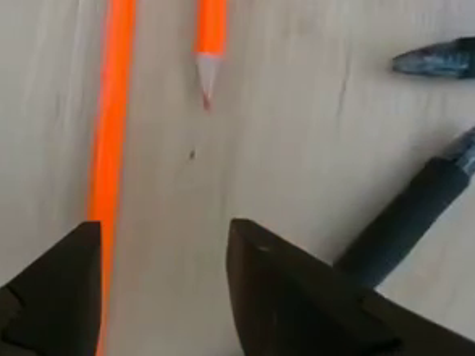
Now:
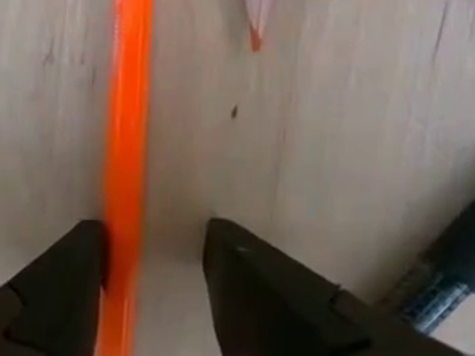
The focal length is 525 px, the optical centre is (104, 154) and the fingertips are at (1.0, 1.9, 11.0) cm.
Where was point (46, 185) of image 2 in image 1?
[48, 206]
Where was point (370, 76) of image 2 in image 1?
[291, 129]
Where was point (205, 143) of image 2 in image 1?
[170, 177]
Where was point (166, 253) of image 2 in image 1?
[135, 267]
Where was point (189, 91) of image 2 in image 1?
[157, 138]
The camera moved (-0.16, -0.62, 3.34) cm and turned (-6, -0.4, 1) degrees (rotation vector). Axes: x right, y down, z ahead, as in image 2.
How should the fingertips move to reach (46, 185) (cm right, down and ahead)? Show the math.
Same point in image 1: (48, 206)
Lens distortion: small
With the camera's turn undone = (48, 206) rotated by (6, 0.4, -1) degrees = (52, 152)
Shift in y = 152 - 185 = -33 px
Pixels from centre = 152 - 154 = -2 px
Depth = (focal length * move down - pixels from centre * move ahead) / shift = (525 * (-0.62) - (-2) * 3.34) / (-33) = (-325.5 - (-6.68)) / (-33) = -318.82 / (-33) = 9.7 cm
Right of the camera = (x - centre x) * depth / focal length = (46 - 104) * 9.7 / 525 = -1.1 cm
Down from the camera = (y - centre y) * depth / focal length = (185 - 154) * 9.7 / 525 = 0.6 cm
Offset = (right, down, depth) - fingertips = (-1.1, 0.6, 9.7) - (1.0, 1.9, 11.0) = (-2.1, -1.3, -1.3) cm
Would closing now pinch that exact spot? maybe
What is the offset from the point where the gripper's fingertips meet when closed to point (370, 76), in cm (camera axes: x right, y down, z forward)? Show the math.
Same point in image 1: (291, 129)
Lens distortion: small
With the camera's turn undone = (291, 129) rotated by (6, 0.4, -1) degrees = (296, 70)
Shift in x = 296 - 370 = -74 px
Pixels from centre = 296 - 104 = 192 px
Depth = (focal length * move right - pixels from centre * move ahead) / shift = (525 * (-0.16) - 192 * 3.34) / (-74) = (-84 - 641.28) / (-74) = -725.28 / (-74) = 9.8 cm
Right of the camera = (x - centre x) * depth / focal length = (370 - 104) * 9.8 / 525 = 5.0 cm
Down from the camera = (y - centre y) * depth / focal length = (76 - 154) * 9.8 / 525 = -1.5 cm
Offset = (right, down, depth) - fingertips = (5.0, -1.5, 9.8) - (1.0, 1.9, 11.0) = (4.0, -3.4, -1.2) cm
Would closing now pinch that exact spot? no
